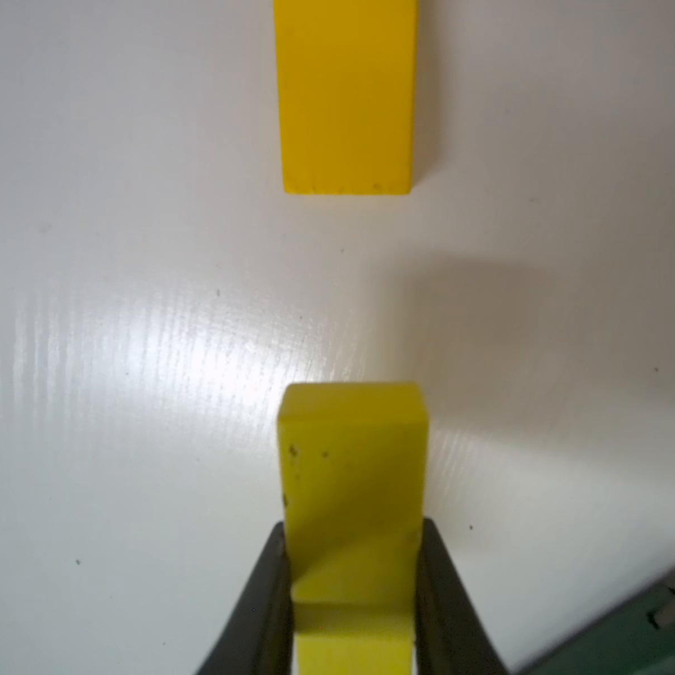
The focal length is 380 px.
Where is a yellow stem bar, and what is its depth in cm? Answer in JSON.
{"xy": [347, 94], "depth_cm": 7.9}
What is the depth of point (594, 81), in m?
0.090
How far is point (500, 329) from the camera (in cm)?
10.9
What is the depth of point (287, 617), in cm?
8.1
